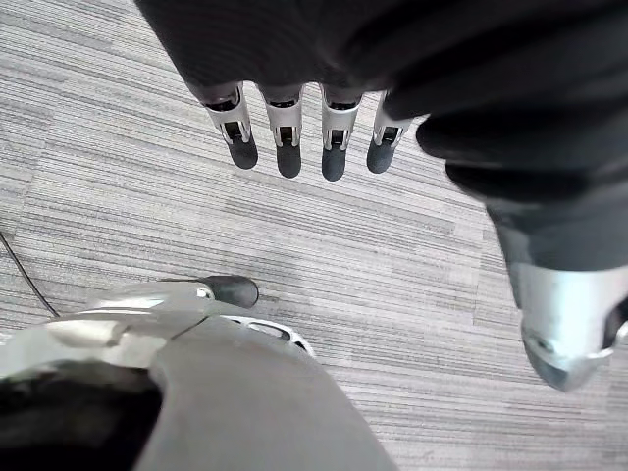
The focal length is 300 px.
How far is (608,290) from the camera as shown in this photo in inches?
3.11

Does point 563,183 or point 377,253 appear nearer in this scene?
point 563,183

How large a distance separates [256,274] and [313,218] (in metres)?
0.158

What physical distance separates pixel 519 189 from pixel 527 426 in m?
0.904

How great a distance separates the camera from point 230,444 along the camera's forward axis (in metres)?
0.082

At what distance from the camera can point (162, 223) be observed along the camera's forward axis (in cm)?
53.7

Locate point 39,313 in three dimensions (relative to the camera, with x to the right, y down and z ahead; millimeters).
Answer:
(-465, 114, 486)

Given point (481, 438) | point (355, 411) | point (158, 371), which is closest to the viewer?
point (158, 371)

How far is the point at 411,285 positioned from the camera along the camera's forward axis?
0.653 metres

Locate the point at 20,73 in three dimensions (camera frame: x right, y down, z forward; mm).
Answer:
(-524, -294, 504)

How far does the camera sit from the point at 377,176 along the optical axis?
2.121 ft

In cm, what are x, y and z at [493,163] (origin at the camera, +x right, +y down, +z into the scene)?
(3.8, -1.8, 6.8)

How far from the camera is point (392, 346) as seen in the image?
63.2cm

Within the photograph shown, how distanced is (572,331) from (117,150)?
25.61 inches

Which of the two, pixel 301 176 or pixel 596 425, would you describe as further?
pixel 596 425

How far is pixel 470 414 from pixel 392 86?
2.628ft

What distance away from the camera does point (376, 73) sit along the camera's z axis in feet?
0.211

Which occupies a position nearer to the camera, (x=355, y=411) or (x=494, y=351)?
(x=355, y=411)

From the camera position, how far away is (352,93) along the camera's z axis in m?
0.098

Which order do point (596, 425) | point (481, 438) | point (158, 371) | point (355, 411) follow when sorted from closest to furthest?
point (158, 371)
point (355, 411)
point (481, 438)
point (596, 425)

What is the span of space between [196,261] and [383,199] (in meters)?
0.396

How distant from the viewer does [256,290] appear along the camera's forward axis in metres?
0.543

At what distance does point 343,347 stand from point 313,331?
7.3 cm
